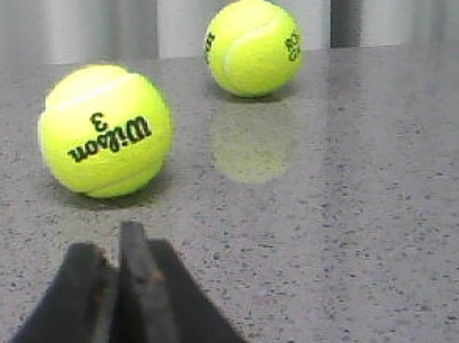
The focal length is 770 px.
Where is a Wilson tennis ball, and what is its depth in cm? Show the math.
Position in the image: (251, 38)
Endpoints: (206, 47), (299, 47)
Span in the image = 299 − 206 = 93 px
Physical span ≈ 6.3 cm
Depth = focal length × physical span ÷ span in the image = 770 × 6.3 ÷ 93 = 52.2 cm
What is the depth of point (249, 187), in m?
0.399
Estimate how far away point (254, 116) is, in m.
0.505
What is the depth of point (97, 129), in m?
0.364
